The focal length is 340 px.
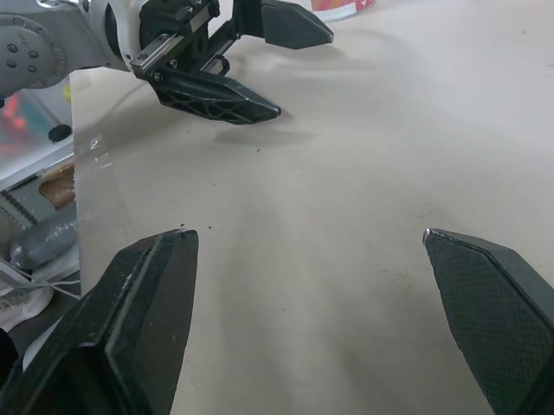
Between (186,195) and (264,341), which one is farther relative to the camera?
(186,195)

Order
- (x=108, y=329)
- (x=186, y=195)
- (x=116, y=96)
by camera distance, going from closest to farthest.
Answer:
(x=108, y=329)
(x=186, y=195)
(x=116, y=96)

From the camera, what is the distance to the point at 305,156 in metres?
0.173

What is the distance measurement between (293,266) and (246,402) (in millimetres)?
48

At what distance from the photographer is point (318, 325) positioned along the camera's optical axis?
10.8cm

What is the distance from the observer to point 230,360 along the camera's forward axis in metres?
0.106

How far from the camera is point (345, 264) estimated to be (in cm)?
12.3

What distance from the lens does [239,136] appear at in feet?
0.655

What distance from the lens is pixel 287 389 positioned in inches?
3.80

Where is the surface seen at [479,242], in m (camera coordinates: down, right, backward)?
(0.008, 0.048, -0.081)

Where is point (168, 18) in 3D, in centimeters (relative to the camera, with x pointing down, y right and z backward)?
(-10.5, -6.1, -18.6)

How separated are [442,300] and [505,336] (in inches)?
1.06

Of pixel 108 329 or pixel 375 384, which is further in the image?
pixel 375 384

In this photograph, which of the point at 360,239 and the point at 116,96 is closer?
the point at 360,239

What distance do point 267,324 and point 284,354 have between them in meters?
0.012

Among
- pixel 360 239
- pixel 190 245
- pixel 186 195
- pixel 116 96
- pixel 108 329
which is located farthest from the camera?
pixel 116 96

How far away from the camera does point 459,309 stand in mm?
82

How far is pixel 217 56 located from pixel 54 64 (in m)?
0.114

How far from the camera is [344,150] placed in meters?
0.169

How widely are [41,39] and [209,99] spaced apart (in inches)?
5.03

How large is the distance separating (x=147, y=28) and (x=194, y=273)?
6.57 inches

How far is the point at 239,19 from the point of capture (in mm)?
234

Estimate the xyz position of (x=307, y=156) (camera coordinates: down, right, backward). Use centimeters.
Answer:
(-2.6, 1.5, -17.3)
